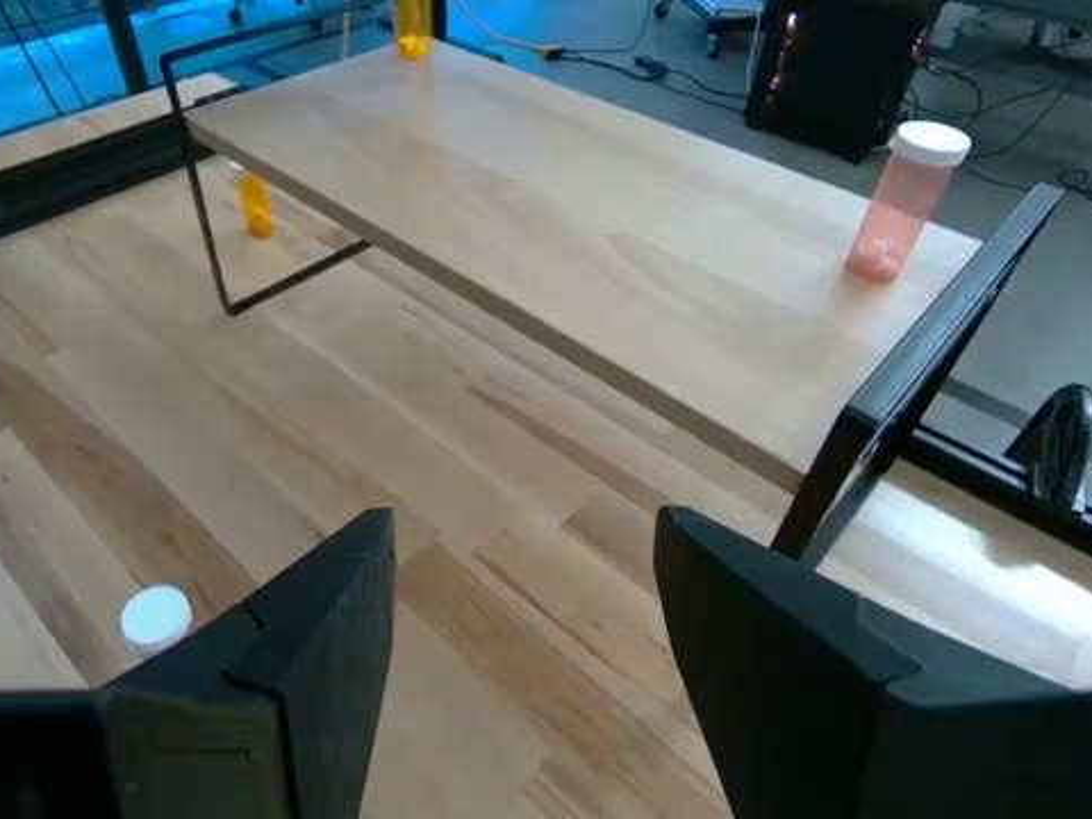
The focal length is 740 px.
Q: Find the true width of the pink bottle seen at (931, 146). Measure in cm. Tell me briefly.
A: It's about 2.5 cm across.
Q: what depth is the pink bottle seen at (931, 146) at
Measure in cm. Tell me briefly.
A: It's 28.3 cm away.
